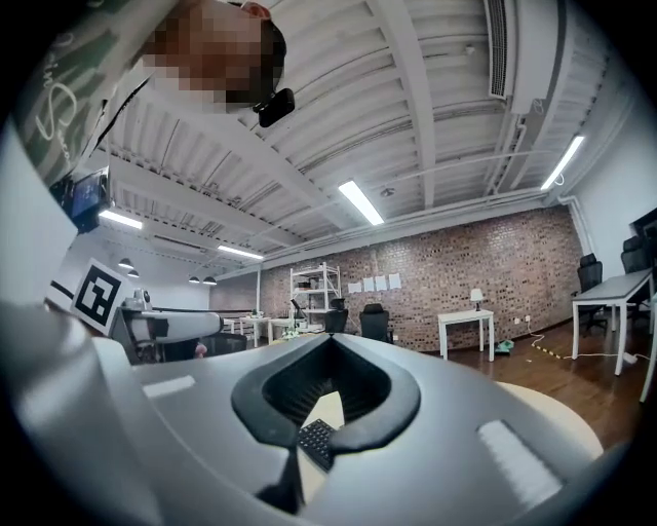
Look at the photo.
The spot at (x=250, y=315) is how far from the camera? approx. 4.0 m
The spot at (x=227, y=285) is how far from the camera? approx. 5.2 m
The spot at (x=470, y=265) is how far from the camera? approx. 2.2 m
The spot at (x=460, y=324) is how far from the camera? approx. 2.2 m
The spot at (x=423, y=259) is how far from the camera? approx. 2.7 m
The spot at (x=362, y=212) is how far from the camera? approx. 2.1 m
What is the distance between the spot at (x=423, y=259) and the spot at (x=362, y=212), measured point to point? approx. 1.6 m
Distance from the spot at (x=250, y=315) to the spot at (x=460, y=324)? approx. 5.0 m
